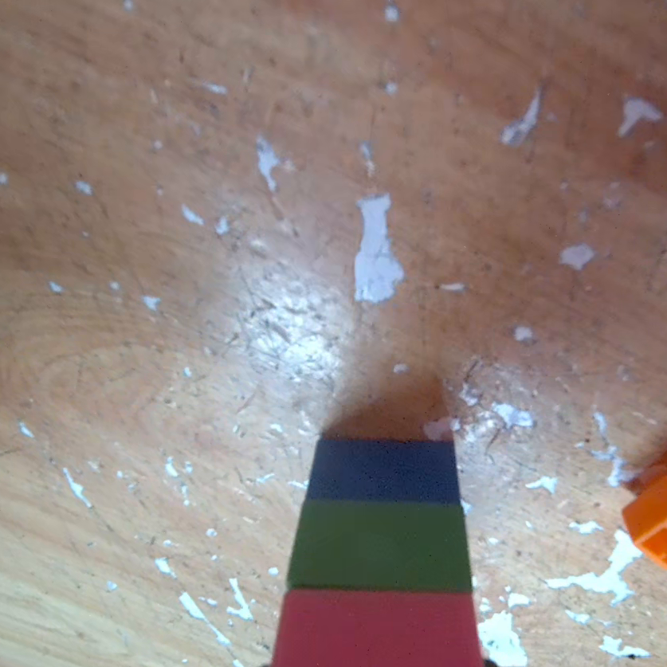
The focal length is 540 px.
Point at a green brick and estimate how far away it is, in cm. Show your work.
Pixel: (369, 546)
Opposite edges: (294, 543), (467, 548)
Apparent span = √((467 - 294)² + (548 - 543)²) = 173 px
True span ≈ 3.0 cm
Depth = focal length · true span / apparent span = 540 · 3.0 / 173 = 9.4 cm
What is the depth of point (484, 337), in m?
0.11
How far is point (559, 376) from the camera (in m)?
0.11
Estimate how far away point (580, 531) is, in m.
0.13
